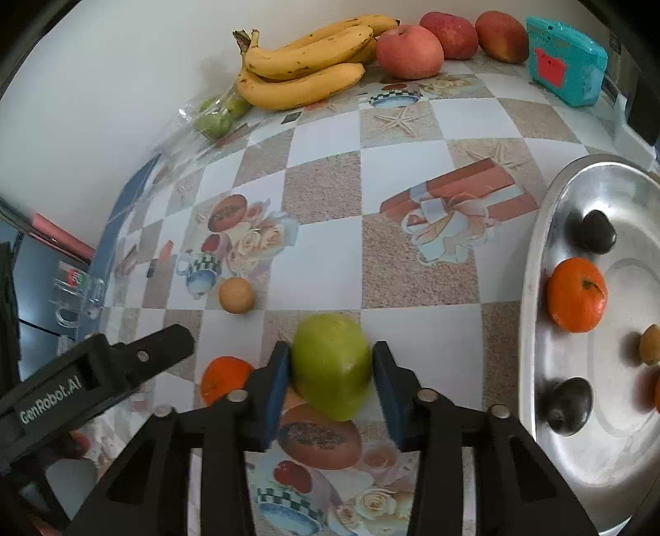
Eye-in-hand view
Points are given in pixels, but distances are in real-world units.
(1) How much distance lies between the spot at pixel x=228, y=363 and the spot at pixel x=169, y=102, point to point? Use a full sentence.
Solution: The segment joining the spot at pixel x=228, y=363 and the spot at pixel x=169, y=102 has a length of 53.2 centimeters.
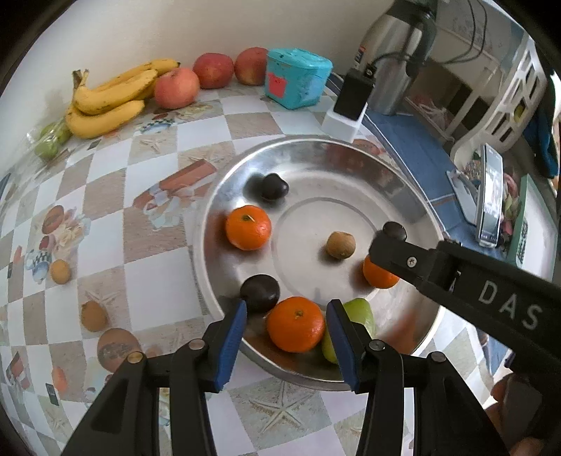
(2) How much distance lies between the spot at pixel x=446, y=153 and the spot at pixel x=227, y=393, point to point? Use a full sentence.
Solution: The segment joining the spot at pixel x=446, y=153 and the spot at pixel x=227, y=393 has a length of 55.1 centimeters.
